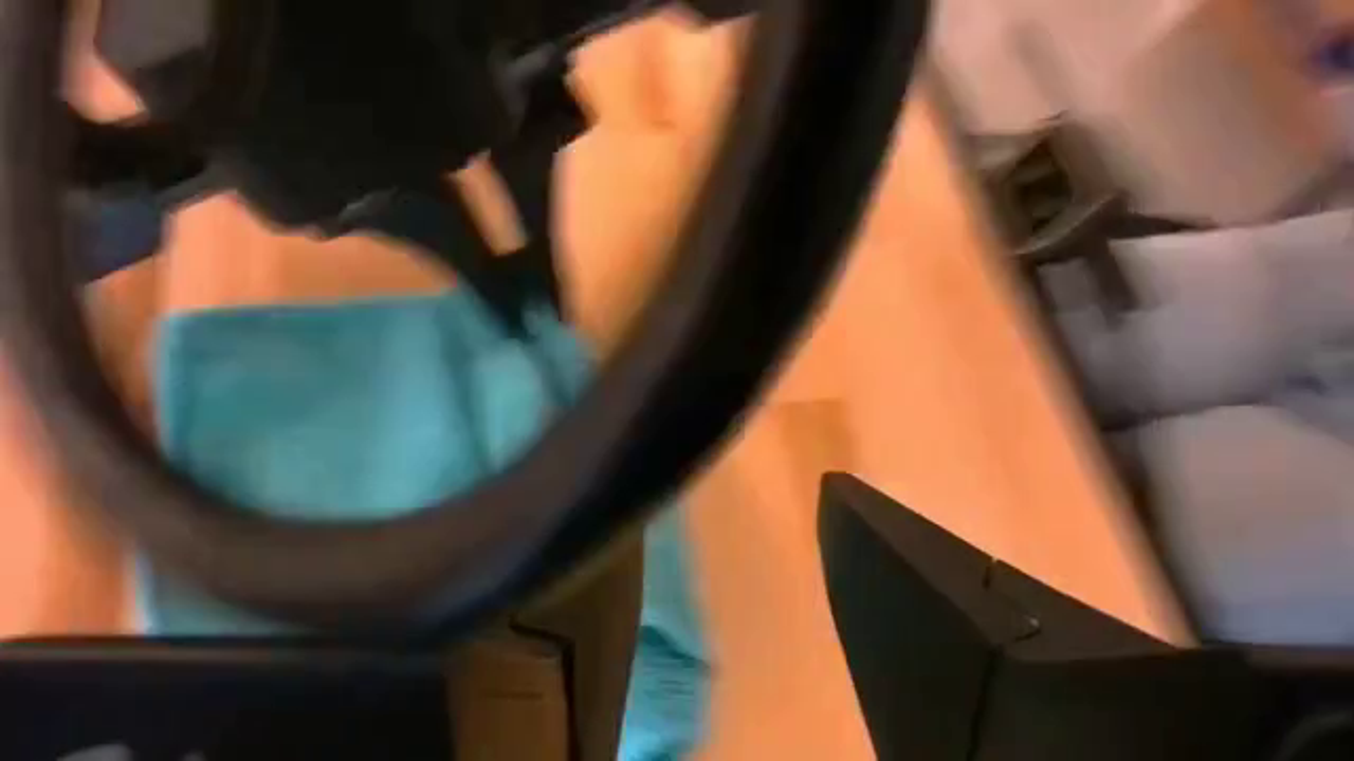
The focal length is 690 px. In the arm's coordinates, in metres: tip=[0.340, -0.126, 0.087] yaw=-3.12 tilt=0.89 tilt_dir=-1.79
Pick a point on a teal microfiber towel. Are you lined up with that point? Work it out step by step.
Teal microfiber towel: at (345, 409)
Going straight down, the gripper lands at: (611, 628)
Gap right in the picture ≈ -0.084 m
Gap up in the picture ≈ 0.054 m
Picture right, in the arm's axes = (cos(yaw), sin(yaw)) = (cos(-3.12), sin(-3.12)) = (-1.000, -0.022)
Picture up, in the arm's axes = (-sin(yaw), cos(yaw)) = (0.022, -1.000)
Move = gap right × picture right + gap up × picture up = -0.084 × (-1.000, -0.022) + 0.054 × (0.022, -1.000) = (0.085, -0.052) m
New position = tip + move = (0.340, -0.126) + (0.085, -0.052) = (0.425, -0.178) m
Length of the move = √(0.085² + (-0.052)²) = 0.100 m
Lined up (within 0.02 m)? 0.100 ≥ 0.02, so no
